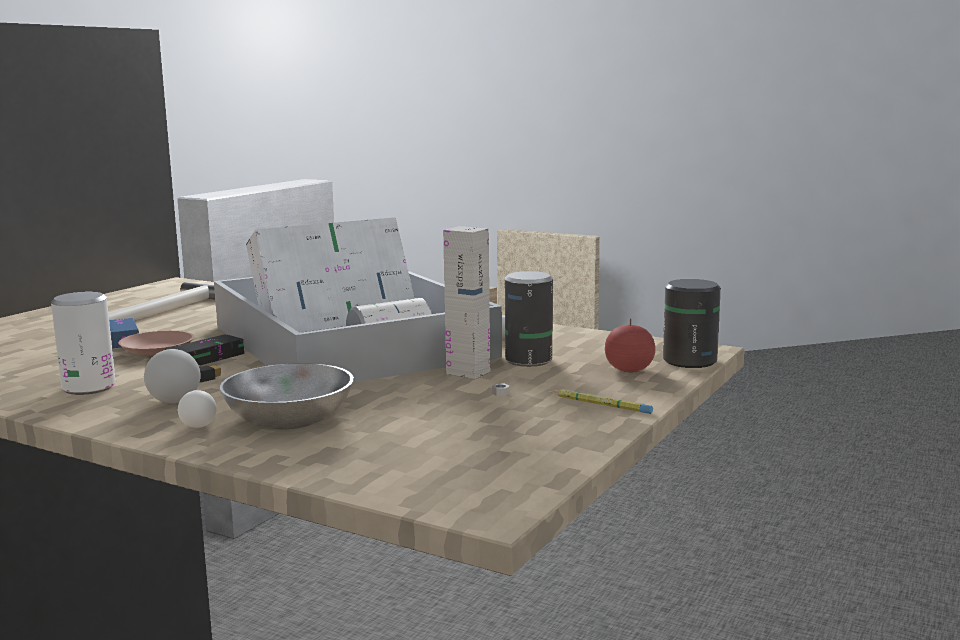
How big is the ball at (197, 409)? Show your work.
True size ≈ 4.1 cm
Endpoints: (178, 409), (216, 409)
Size in pixels = 216 - 178 = 38 px
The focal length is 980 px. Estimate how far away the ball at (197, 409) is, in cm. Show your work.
Distance = focal length * true size / size in pixels = 980 * 4.1 / 38 = 105.7 cm
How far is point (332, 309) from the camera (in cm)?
144.9
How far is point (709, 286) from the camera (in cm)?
131.4
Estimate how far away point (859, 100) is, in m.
4.450
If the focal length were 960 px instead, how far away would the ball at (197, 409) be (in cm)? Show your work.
Distance = focal length * true size / size in pixels = 960 * 4.1 / 38 = 103.6 cm
